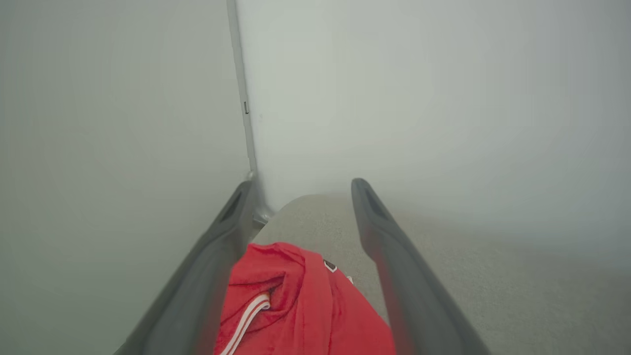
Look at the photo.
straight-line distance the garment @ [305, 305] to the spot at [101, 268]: 18 inches
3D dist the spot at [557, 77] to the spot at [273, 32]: 24 inches
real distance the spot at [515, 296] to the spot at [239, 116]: 28 inches
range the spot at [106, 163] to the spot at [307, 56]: 19 inches
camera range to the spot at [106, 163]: 17 inches
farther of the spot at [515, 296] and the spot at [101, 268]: the spot at [101, 268]
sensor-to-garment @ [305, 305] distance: 10 inches
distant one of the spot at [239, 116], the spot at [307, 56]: the spot at [239, 116]
